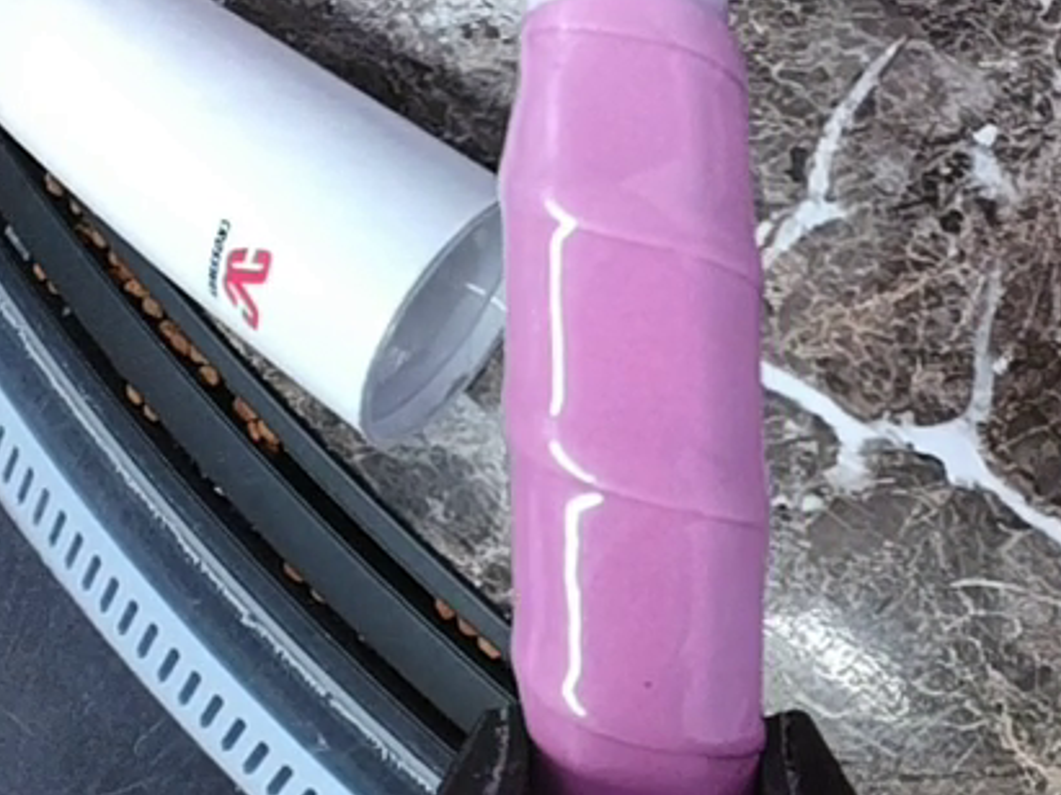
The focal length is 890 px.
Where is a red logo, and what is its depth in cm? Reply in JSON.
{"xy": [249, 267], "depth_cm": 17.0}
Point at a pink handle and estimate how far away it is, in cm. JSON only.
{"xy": [633, 292], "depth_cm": 7.7}
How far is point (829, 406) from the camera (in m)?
0.210
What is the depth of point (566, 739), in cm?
7.3
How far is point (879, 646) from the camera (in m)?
0.208
